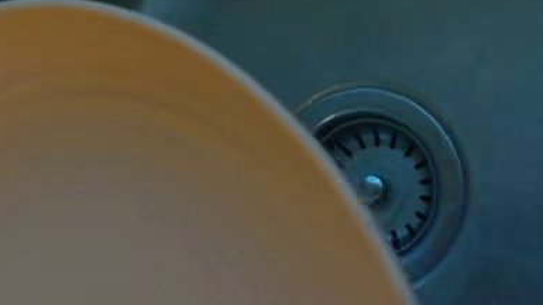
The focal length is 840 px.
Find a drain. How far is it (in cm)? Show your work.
Pixel: (385, 141)
Edges: (348, 88), (452, 240)
Apparent size = sqrt((452 - 348)**2 + (240 - 88)**2) = 184 px
Physical size ~ 10.4 cm
Depth = focal length * physical size / apparent size = 840 * 10.4 / 184 = 47.5 cm
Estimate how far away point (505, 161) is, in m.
0.455
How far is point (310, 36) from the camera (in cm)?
51.9
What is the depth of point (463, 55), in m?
0.473
